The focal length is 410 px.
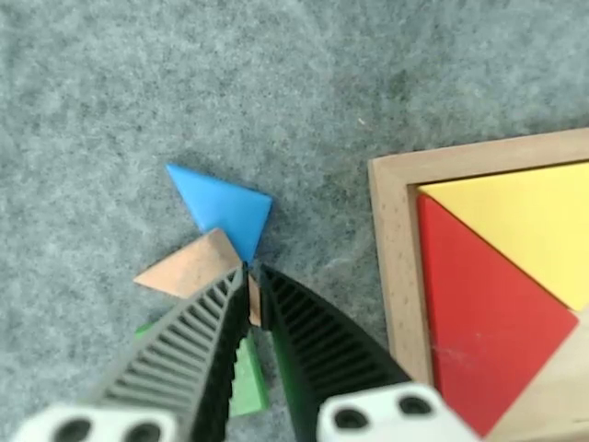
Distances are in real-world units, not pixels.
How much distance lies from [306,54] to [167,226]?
0.238 ft

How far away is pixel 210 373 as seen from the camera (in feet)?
0.268

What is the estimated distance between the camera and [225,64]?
0.446 ft

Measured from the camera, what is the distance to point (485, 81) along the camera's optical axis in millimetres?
139

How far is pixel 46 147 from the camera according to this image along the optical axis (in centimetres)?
13.5

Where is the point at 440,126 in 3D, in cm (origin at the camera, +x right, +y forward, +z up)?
(4.9, 14.0, 3.3)

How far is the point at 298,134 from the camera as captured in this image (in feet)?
0.454

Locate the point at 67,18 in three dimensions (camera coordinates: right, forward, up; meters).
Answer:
(-0.072, 0.133, 0.065)

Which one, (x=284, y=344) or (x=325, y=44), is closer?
(x=284, y=344)

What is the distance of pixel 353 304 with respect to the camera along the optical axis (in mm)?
144

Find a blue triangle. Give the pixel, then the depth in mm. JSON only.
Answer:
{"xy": [224, 205], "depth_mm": 131}

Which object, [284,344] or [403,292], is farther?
[403,292]

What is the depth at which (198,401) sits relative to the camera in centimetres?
7.5

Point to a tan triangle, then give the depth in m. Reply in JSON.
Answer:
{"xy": [188, 268], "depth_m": 0.125}

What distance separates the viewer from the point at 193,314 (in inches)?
3.96

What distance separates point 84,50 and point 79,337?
95mm

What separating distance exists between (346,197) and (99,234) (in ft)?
0.273
